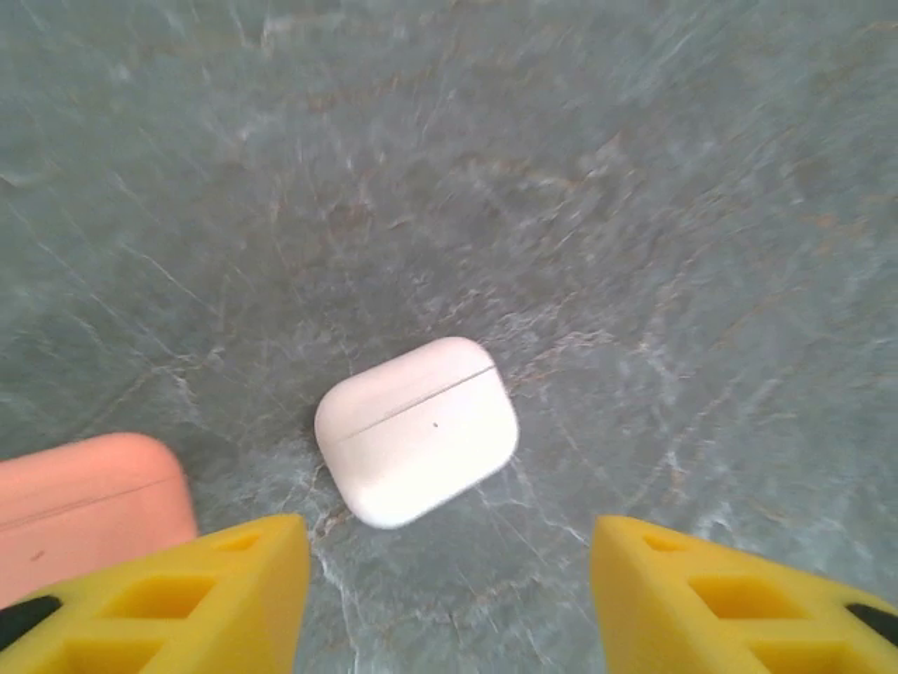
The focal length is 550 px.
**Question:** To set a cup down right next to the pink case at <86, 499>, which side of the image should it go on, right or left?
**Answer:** Left

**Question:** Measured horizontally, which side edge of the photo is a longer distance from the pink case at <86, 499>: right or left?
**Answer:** Right

